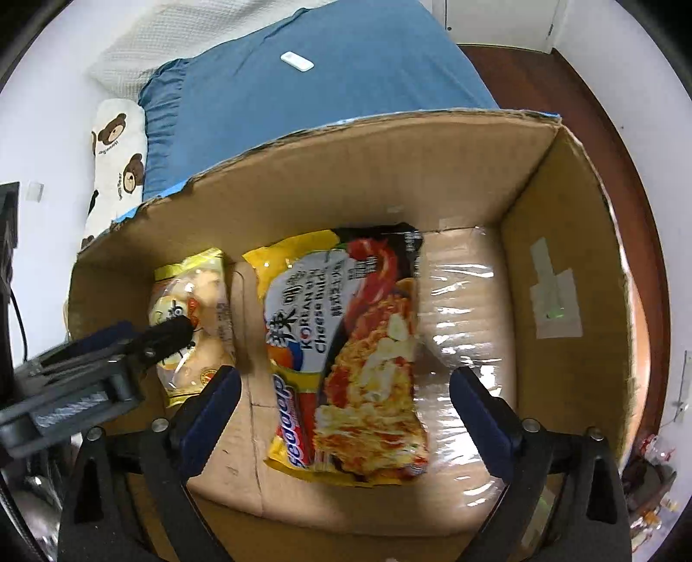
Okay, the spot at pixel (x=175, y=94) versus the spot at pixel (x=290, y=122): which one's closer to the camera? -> the spot at pixel (x=290, y=122)
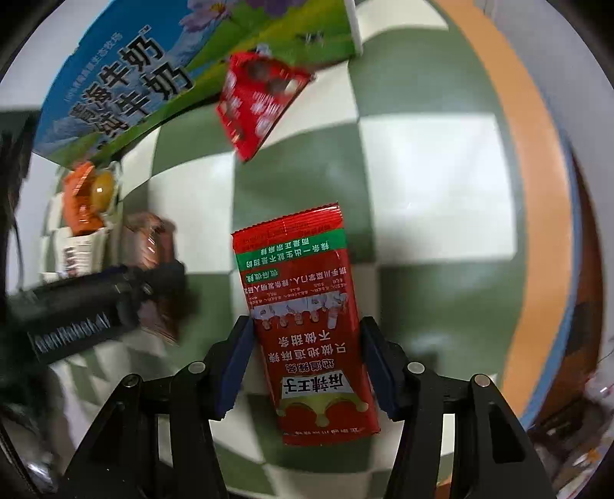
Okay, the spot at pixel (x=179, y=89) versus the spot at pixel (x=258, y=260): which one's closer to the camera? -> the spot at pixel (x=258, y=260)
